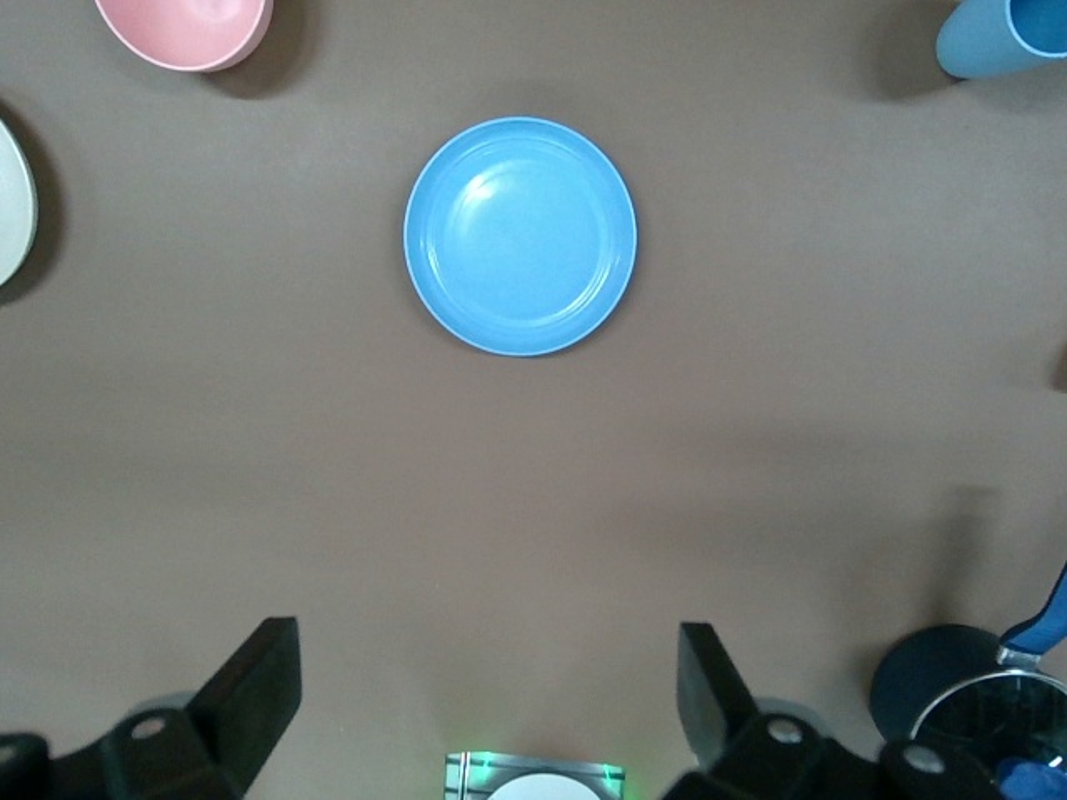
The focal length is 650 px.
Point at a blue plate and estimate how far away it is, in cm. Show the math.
Location: (520, 235)
Opposite edges: (520, 117), (520, 357)
Span in pixels = 357 - 117 = 240 px
Real span ≈ 20.1 cm
Depth = focal length × real span / span in pixels = 650 × 20.1 / 240 = 54.4 cm
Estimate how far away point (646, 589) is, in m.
0.64
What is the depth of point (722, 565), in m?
0.63
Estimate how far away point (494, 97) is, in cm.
54.6
